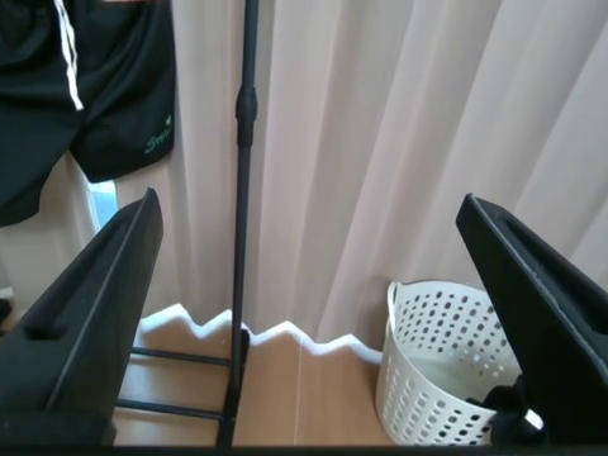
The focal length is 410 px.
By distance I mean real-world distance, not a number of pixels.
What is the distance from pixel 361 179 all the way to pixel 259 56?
1.104 ft

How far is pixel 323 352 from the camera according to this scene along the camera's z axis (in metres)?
1.242

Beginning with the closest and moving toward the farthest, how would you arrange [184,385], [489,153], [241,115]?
[241,115] → [489,153] → [184,385]

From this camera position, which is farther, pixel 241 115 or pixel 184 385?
pixel 184 385

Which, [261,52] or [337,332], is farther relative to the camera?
[337,332]

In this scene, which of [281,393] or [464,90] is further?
[281,393]

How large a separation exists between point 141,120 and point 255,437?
31.42 inches

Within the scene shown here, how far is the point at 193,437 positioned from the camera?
3.238ft

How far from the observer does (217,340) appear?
123.2 cm

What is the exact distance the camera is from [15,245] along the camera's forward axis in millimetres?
1067

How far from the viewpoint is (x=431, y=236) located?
0.993 meters

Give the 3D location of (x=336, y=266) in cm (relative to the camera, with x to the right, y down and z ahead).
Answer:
(8.1, 10.0, 106.3)

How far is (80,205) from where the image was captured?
100.8cm

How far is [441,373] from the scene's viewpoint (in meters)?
1.136

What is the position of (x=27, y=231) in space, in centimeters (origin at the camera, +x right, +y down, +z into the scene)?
(-75.6, 0.9, 105.6)

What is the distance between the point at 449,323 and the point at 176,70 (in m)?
0.919

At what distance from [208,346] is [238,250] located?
1.767ft

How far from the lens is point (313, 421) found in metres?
1.065

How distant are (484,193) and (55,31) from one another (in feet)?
2.861

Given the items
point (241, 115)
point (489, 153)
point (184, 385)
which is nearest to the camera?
point (241, 115)

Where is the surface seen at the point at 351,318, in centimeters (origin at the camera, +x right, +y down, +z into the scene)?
(13.6, 26.4, 119.4)

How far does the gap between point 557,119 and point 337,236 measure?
51.5cm

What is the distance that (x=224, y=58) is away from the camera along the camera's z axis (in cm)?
80.5
